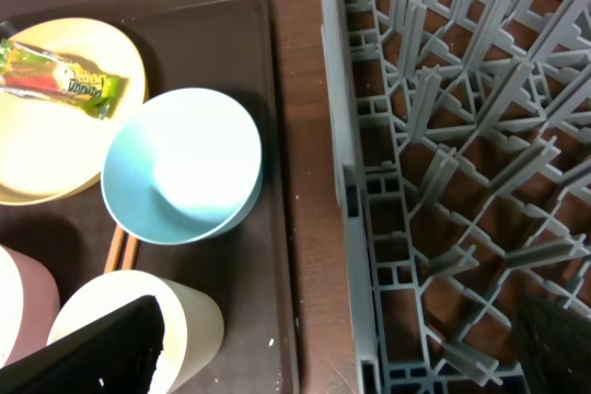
1. From the tips of the fingers, how far forward along the approach axis is the blue bowl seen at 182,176?
200 mm.
2. Sideways distance, fingertips to the blue bowl?
Left by 124 mm.
3. How far do the fingertips need to slide left or right to match up with the plate seen at 45,141?
Left by 262 mm.
4. If the gripper moves 200 mm in the direction it points, is it still short of the plate seen at 45,141, or not? True or false?
True.
